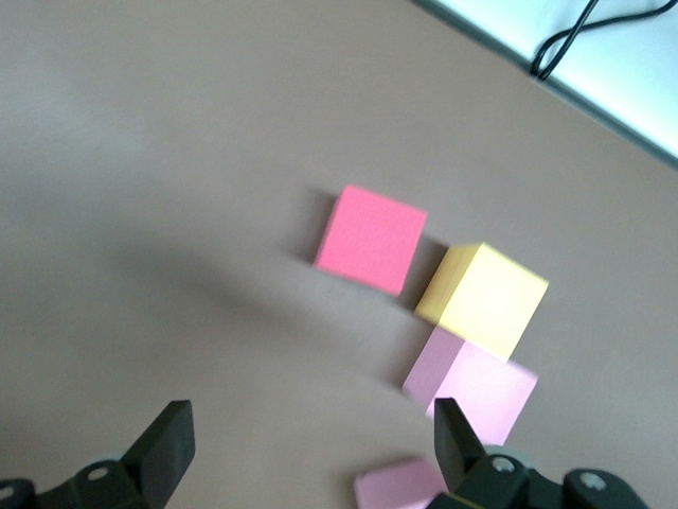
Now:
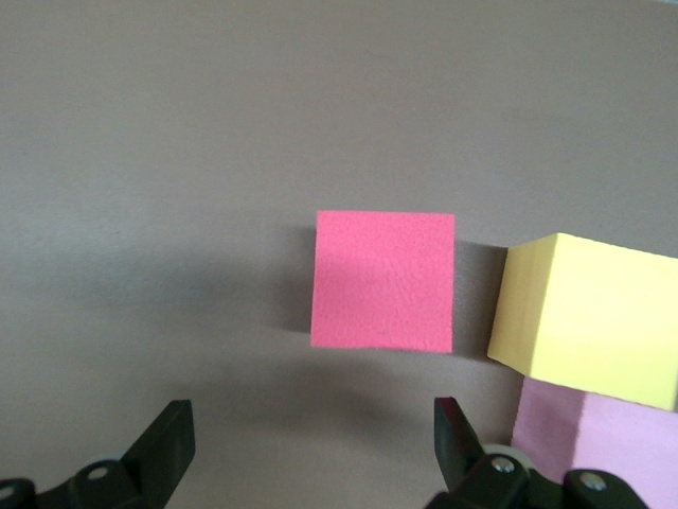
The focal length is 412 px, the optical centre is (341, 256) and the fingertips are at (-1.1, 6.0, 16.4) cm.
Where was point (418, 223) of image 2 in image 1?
[405, 212]
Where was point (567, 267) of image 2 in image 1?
[480, 267]
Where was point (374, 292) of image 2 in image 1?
[365, 246]
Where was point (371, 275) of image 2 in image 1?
[366, 235]
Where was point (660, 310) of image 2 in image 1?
[520, 305]
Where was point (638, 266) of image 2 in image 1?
[518, 276]
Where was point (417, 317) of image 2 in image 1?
[386, 269]
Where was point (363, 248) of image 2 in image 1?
[367, 217]
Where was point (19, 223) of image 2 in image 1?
[109, 134]
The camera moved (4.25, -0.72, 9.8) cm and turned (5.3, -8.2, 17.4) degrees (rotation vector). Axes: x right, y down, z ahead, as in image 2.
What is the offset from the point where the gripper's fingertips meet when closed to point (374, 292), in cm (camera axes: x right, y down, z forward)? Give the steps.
Match in image 1: (365, 246)
Lens distortion: small
Corrected for the turn = (365, 246) rotated by (-5.3, 8.2, -17.4) degrees = (426, 268)
Parallax in x = 426 - 374 = 52 px
Pixels from centre = 426 - 341 = 85 px
Depth = (focal length · move right - pixels from centre · move ahead) / parallax = (412 · 4.25 - 85 · 9.8) / 52 = (1751 - 833) / 52 = 918 / 52 = 17.7 cm
Right of the camera = (x - centre x) · depth / focal length = (374 - 341) · 17.7 / 412 = 1.4 cm
Down from the camera = (y - centre y) · depth / focal length = (292 - 256) · 17.7 / 412 = 1.5 cm
From the fingertips = (right, down, depth) - fingertips = (1.4, 1.5, 17.7) - (-1.1, 6.0, 16.4) = (2.5, -4.5, 1.3) cm
If I closed now, would that point be between the fingertips? no
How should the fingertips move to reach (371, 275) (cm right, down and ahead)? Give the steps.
Match in image 1: (366, 235)
Lens distortion: small
Corrected for the turn = (366, 235) rotated by (-5.3, 8.2, -17.4) degrees = (423, 257)
Parallax in x = 423 - 371 = 52 px
Pixels from centre = 423 - 341 = 82 px
Depth = (focal length · move right - pixels from centre · move ahead) / parallax = (412 · 4.25 - 82 · 9.8) / 52 = (1751 - 803.6) / 52 = 947.4 / 52 = 18.2 cm
Right of the camera = (x - centre x) · depth / focal length = (371 - 341) · 18.2 / 412 = 1.3 cm
Down from the camera = (y - centre y) · depth / focal length = (275 - 256) · 18.2 / 412 = 0.8 cm
From the fingertips = (right, down, depth) - fingertips = (1.3, 0.8, 18.2) - (-1.1, 6.0, 16.4) = (2.4, -5.2, 1.8) cm
If I closed now, would that point be between the fingertips? no
